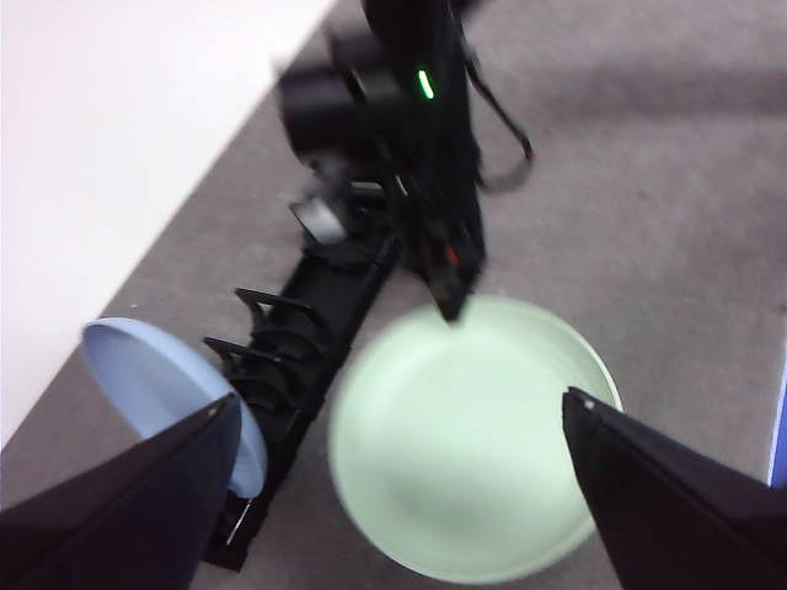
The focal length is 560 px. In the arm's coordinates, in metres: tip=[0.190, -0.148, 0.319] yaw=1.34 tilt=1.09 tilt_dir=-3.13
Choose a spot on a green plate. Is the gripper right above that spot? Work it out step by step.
Green plate: at (474, 441)
Going straight down, the gripper lands: below the image
Offset right in the image ~ -0.061 m
Offset up in the image ~ 0.104 m
Image right, in the arm's axes = (cos(yaw), sin(yaw)) = (cos(1.34), sin(1.34)) = (0.229, 0.973)
Image up, in the arm's axes = (-sin(yaw), cos(yaw)) = (-0.973, 0.229)
Move = offset right * image right + offset up * image up = -0.061 * (0.229, 0.973) + 0.104 * (-0.973, 0.229) = (-0.115, -0.036) m
Goal = tip + move = (0.190, -0.148) + (-0.115, -0.036) = (0.075, -0.184) m
Length of the move = sqrt((-0.115)**2 + (-0.036)**2) = 0.121 m
Lined up (within 0.02 m)? 0.121 >= 0.02, so no
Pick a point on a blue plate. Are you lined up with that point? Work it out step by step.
Blue plate: at (153, 381)
Going straight down, the gripper lands: below the image
Offset right in the image ~ -0.342 m
Offset up in the image ~ 0.196 m
Image right, in the arm's axes = (cos(yaw), sin(yaw)) = (cos(1.34), sin(1.34)) = (0.229, 0.973)
Image up, in the arm's axes = (-sin(yaw), cos(yaw)) = (-0.973, 0.229)
Move = offset right * image right + offset up * image up = -0.342 * (0.229, 0.973) + 0.196 * (-0.973, 0.229) = (-0.269, -0.288) m
Goal = tip + move = (0.190, -0.148) + (-0.269, -0.288) = (-0.079, -0.436) m
Length of the move = sqrt((-0.269)**2 + (-0.288)**2) = 0.394 m
Lined up (within 0.02 m)? 0.394 >= 0.02, so no
